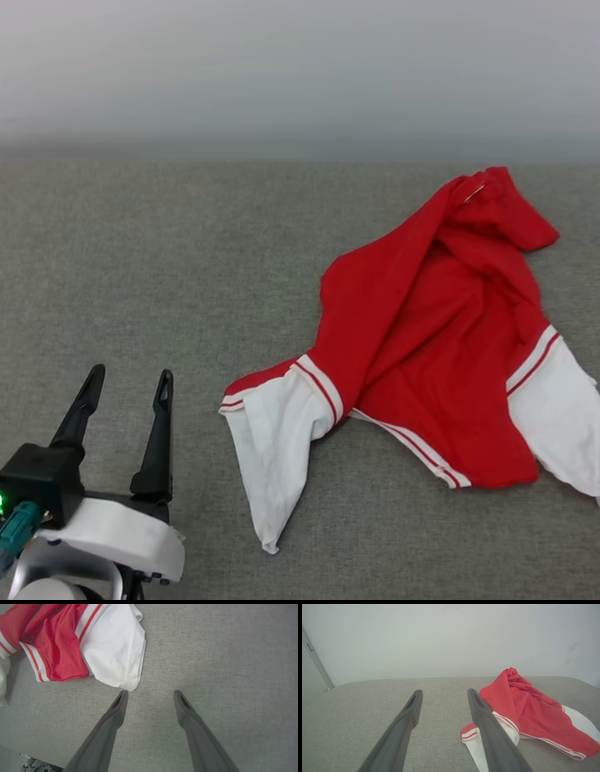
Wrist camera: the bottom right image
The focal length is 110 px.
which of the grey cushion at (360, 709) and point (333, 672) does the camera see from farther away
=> point (333, 672)
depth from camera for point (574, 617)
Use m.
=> 0.554 metres
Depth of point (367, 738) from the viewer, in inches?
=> 8.5 inches
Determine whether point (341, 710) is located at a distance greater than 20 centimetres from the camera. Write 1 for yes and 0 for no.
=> 1
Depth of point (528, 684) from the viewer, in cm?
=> 36.5 centimetres
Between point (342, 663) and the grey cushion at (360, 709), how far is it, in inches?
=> 16.7 inches
